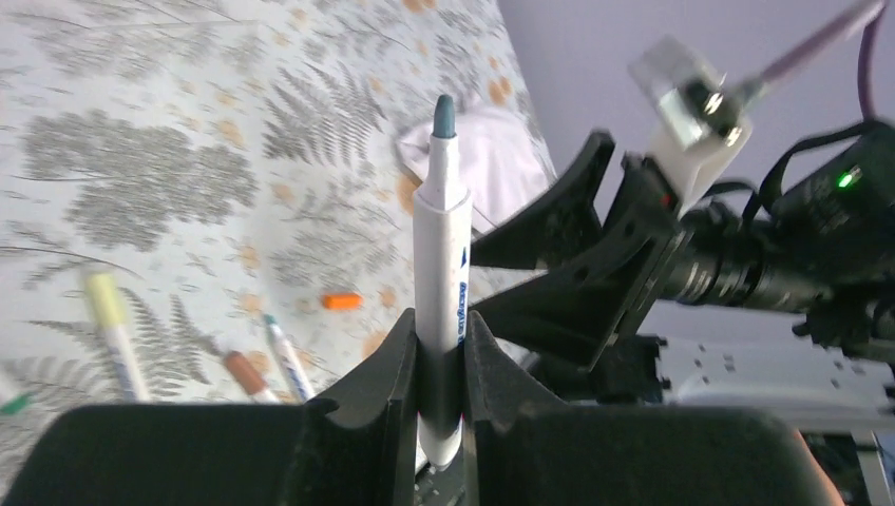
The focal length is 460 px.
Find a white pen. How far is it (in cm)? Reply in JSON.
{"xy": [442, 197], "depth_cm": 8.9}
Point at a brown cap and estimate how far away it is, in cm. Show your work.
Pixel: (250, 380)
Endpoints: (228, 353), (259, 391)
Size in pixels = √((259 - 228)² + (391 - 353)²) = 49 px
Actual size ≈ 3.3 cm
Depth = focal length · actual size / size in pixels = 460 · 3.3 / 49 = 31.0 cm
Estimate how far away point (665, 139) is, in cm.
22.3
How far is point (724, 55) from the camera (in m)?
0.65
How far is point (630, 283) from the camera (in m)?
0.22
